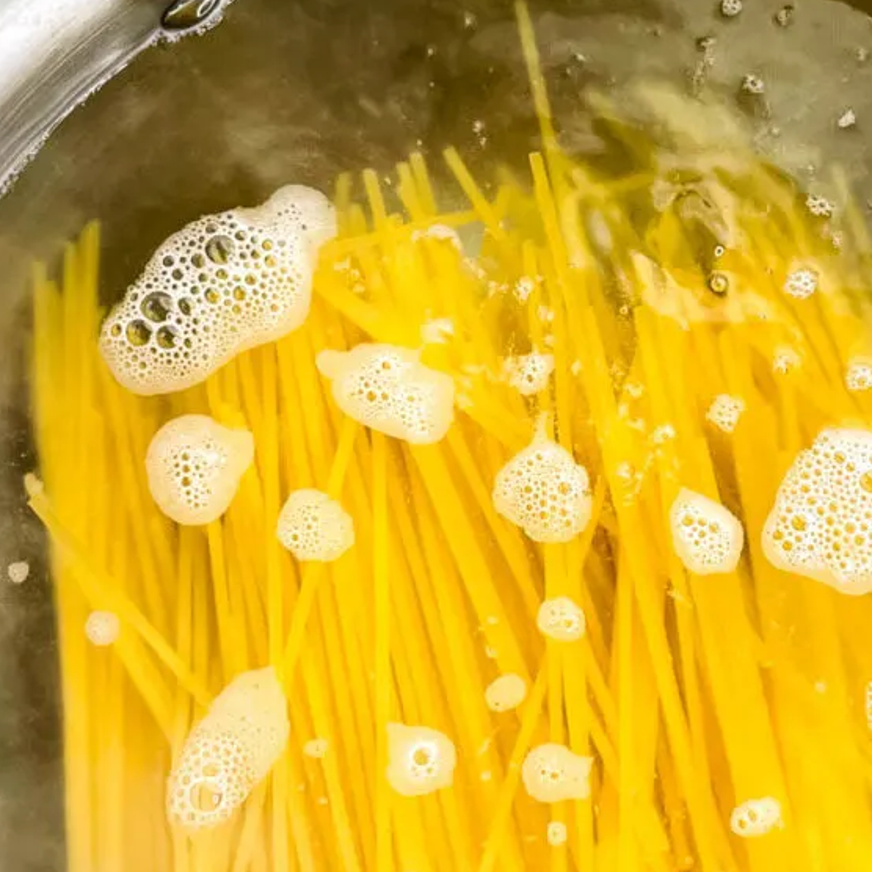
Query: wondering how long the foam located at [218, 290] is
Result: 6.3 centimetres
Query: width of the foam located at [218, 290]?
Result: 3.1 centimetres
